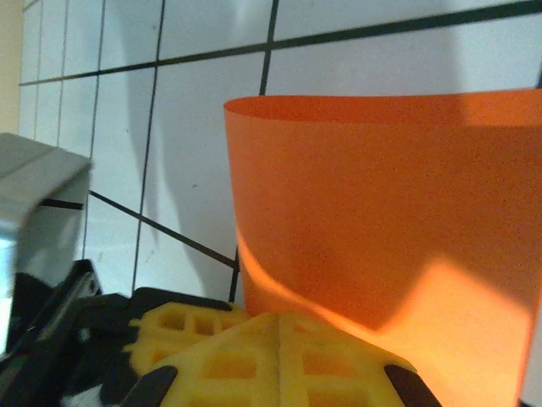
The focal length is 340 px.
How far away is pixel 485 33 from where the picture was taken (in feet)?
0.296

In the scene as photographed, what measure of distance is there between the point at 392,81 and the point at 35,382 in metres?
0.141

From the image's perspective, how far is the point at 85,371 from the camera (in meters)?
0.104

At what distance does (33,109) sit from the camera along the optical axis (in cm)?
42.7

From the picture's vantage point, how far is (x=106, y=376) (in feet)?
0.328

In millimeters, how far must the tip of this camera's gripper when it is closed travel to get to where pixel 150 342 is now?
47

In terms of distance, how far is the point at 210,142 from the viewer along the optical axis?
17.3cm

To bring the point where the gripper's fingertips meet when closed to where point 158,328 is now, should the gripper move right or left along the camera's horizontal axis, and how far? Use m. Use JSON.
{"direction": "left", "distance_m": 0.042}

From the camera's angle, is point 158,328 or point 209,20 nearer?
point 158,328

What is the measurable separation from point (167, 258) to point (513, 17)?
0.617ft

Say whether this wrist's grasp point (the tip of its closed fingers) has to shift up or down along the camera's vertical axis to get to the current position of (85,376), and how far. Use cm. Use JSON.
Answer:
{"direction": "down", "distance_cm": 1.8}

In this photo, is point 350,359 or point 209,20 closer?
point 350,359

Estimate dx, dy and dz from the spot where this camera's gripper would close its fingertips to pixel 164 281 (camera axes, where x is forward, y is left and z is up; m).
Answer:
(0.111, 0.067, -0.011)

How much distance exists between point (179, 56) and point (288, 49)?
0.278ft

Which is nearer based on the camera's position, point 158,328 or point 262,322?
point 262,322

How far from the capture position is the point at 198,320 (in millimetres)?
127

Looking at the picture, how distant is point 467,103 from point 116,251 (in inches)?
9.52

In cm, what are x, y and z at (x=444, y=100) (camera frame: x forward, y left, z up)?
(9.7, -5.1, 3.1)

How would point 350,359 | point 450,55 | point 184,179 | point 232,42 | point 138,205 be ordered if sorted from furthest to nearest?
point 138,205 > point 184,179 > point 232,42 > point 450,55 > point 350,359

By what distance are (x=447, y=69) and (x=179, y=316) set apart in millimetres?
123

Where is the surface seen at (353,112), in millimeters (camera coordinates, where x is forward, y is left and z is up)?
(117, -29, 33)

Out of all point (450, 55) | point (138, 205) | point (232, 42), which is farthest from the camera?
point (138, 205)

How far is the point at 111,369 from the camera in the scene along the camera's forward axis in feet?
0.335

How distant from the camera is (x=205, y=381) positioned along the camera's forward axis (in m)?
0.060

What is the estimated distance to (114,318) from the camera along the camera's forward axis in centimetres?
11.7

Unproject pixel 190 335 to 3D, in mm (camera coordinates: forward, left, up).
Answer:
(119, 28, -46)

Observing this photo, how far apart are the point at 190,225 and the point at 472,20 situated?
151mm
